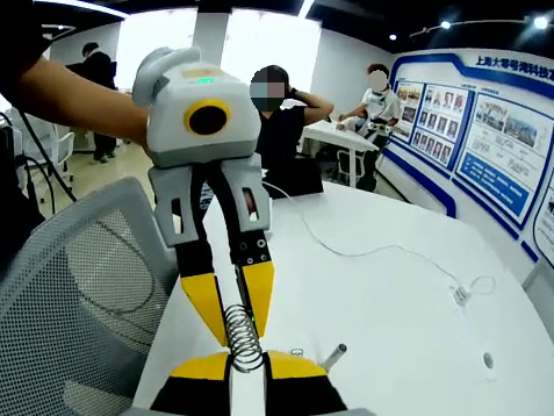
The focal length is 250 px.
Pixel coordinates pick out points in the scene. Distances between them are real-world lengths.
The vector from pixel (265, 275) to pixel (48, 244) has a length of 0.7ft.
Checking pixel (77, 249) against pixel (265, 275), the farther from the camera turns out to be pixel (77, 249).
Of pixel (344, 52) and pixel (103, 164), the one in front from the camera's view is pixel (103, 164).
The segment joining pixel (344, 52) and pixel (349, 50) has a length of 0.4ft.
Depth comparison of pixel (48, 244) and pixel (397, 110): the farther is pixel (397, 110).
Pixel (349, 50) is at a depth of 12.5ft.
